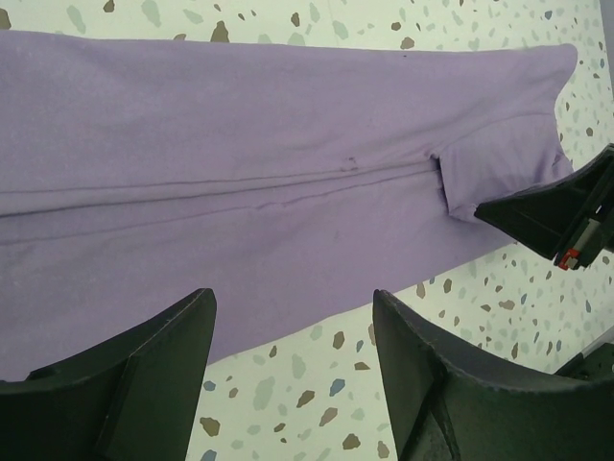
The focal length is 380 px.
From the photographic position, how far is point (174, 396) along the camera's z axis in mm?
103

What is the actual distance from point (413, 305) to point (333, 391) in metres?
0.118

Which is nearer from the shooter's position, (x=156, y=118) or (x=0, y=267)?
(x=0, y=267)

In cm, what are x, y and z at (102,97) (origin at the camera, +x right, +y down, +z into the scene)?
(-14.5, -9.3, 25.3)

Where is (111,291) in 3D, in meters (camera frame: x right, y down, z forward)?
(-0.138, 0.040, 0.255)

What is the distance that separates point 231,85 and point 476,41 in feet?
1.019

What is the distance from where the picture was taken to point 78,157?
24.6 centimetres

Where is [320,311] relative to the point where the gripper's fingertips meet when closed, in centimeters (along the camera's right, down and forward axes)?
(1.5, 4.4, 18.2)

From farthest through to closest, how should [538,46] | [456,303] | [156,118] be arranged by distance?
1. [538,46]
2. [456,303]
3. [156,118]

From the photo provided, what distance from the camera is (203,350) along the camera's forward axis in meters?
0.131

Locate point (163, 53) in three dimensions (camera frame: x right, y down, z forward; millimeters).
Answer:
(-110, -132, 272)

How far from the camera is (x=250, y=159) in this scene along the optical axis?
0.302 meters

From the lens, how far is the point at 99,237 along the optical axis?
25.1 centimetres

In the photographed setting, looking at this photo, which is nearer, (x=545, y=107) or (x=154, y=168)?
(x=154, y=168)

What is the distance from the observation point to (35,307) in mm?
234

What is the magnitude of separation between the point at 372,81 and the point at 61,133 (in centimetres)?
26.4

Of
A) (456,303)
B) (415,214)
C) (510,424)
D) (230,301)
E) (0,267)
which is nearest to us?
(510,424)

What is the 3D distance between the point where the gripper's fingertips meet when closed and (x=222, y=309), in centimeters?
15.9

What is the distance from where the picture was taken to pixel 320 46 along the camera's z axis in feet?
1.100

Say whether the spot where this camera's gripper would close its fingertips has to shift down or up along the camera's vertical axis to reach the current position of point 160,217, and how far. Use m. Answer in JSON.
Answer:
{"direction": "up", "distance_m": 0.036}

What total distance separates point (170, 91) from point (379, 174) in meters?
0.197

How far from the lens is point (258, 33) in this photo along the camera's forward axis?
30.8 cm

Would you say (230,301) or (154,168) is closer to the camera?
(154,168)

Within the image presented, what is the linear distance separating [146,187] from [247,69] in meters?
0.125

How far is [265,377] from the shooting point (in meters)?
0.307

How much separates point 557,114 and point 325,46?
14.56 inches

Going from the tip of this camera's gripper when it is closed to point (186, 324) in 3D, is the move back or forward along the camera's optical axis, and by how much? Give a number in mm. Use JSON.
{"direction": "back", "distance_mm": 36}
